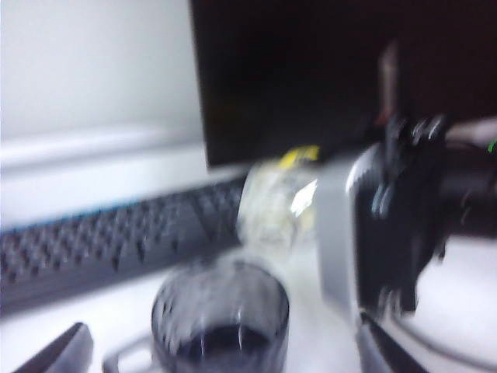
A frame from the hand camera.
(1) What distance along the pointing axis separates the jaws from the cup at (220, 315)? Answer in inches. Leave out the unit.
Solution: 4.2
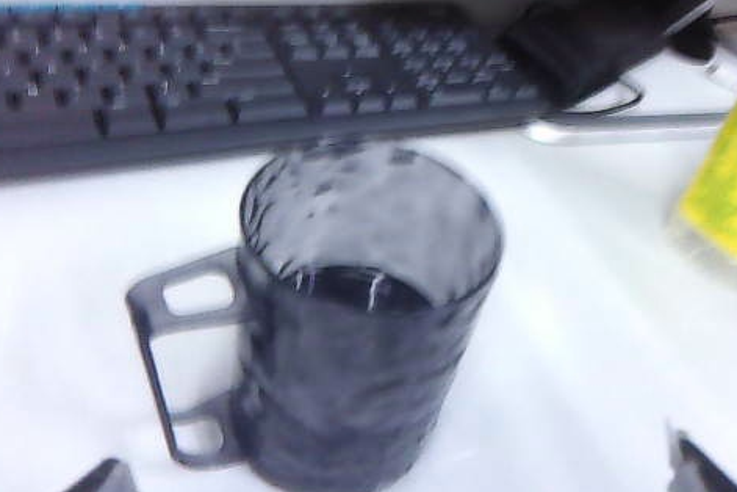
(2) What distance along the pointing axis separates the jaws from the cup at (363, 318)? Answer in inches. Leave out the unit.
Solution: 2.9
